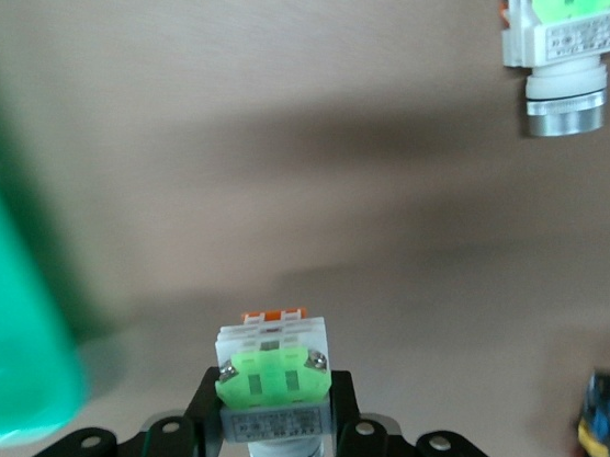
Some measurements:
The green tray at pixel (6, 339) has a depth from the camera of 23 cm.
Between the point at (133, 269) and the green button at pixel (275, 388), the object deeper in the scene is the point at (133, 269).
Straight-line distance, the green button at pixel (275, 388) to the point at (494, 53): 16 cm.
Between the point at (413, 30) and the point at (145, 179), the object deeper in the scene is the point at (145, 179).
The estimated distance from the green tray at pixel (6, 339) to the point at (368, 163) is 22 cm.
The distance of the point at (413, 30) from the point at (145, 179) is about 13 cm.
